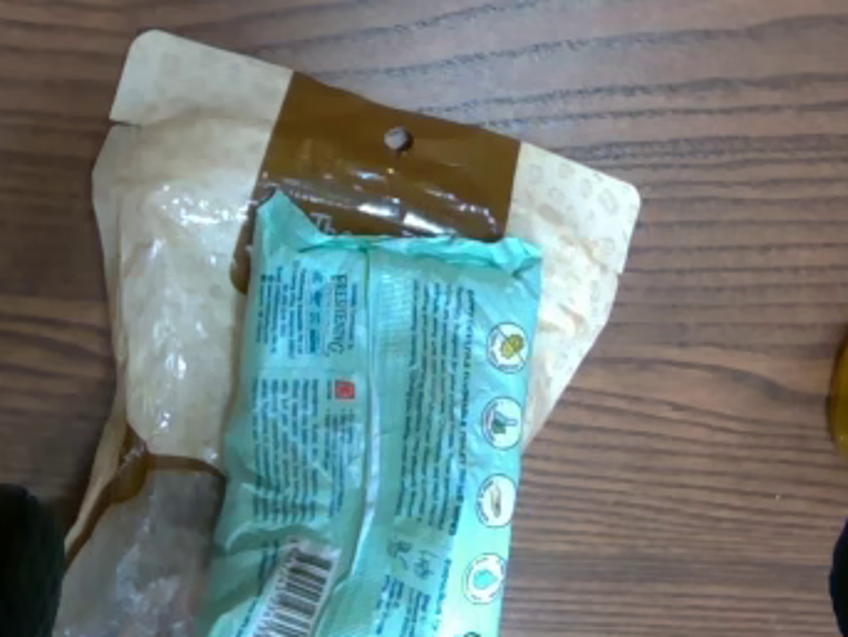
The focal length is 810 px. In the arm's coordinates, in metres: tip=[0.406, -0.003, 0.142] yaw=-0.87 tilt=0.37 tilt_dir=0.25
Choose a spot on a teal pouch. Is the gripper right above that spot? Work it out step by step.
Teal pouch: at (375, 417)
Spot straight below the gripper: (359, 334)
Offset right in the image: about 0.004 m
Offset up in the image: about -0.020 m
Image right, in the arm's axes = (cos(yaw), sin(yaw)) = (cos(-0.87), sin(-0.87)) = (0.645, -0.764)
Image up, in the arm's axes = (-sin(yaw), cos(yaw)) = (0.764, 0.645)
Move = offset right * image right + offset up * image up = 0.004 * (0.645, -0.764) + (-0.020) * (0.764, 0.645) = (-0.013, -0.016) m
Goal = tip + move = (0.406, -0.003) + (-0.013, -0.016) = (0.393, -0.019) m
Length of the move = sqrt((-0.013)^2 + (-0.016)^2) = 0.021 m
Lined up (within 0.02 m)? 0.021 >= 0.02, so no
